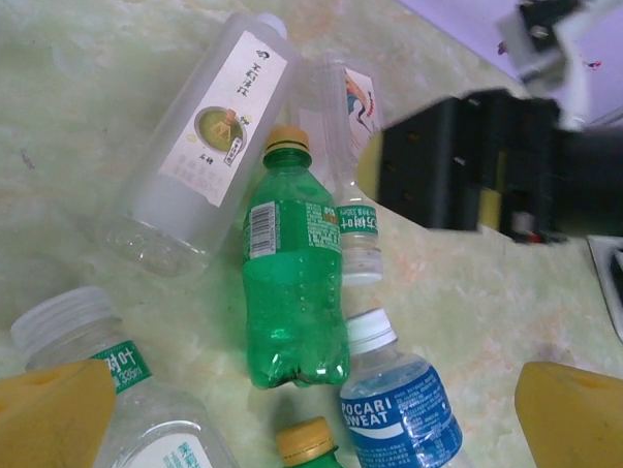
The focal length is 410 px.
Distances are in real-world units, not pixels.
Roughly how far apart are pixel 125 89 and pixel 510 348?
39.2 centimetres

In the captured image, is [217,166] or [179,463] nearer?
[179,463]

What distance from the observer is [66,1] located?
255 millimetres

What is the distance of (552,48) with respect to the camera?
0.648 ft

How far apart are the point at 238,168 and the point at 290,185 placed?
1.46 inches

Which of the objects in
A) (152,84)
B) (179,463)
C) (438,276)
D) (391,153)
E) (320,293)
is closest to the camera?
(179,463)

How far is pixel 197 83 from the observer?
0.223m

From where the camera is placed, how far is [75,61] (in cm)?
24.5

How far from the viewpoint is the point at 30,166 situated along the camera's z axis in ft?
0.695

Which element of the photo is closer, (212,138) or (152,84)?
(212,138)

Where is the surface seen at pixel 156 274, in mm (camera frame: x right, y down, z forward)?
(-88, 23, 229)

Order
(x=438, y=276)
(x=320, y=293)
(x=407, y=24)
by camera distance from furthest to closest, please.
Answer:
(x=407, y=24) → (x=438, y=276) → (x=320, y=293)

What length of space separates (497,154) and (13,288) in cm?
23.1

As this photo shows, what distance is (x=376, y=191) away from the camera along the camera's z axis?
200 millimetres

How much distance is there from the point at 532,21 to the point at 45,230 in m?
0.270

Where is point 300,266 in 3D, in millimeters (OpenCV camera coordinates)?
(-6, 17, 218)

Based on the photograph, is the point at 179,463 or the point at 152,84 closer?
the point at 179,463

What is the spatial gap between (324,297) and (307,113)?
0.184 metres

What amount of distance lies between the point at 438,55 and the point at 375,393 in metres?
0.445

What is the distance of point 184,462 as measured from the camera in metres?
0.154

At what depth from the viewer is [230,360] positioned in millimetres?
236

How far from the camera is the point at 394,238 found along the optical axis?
1.148 feet

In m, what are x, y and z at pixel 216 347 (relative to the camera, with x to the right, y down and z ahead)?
(-0.055, 0.066, 0.234)
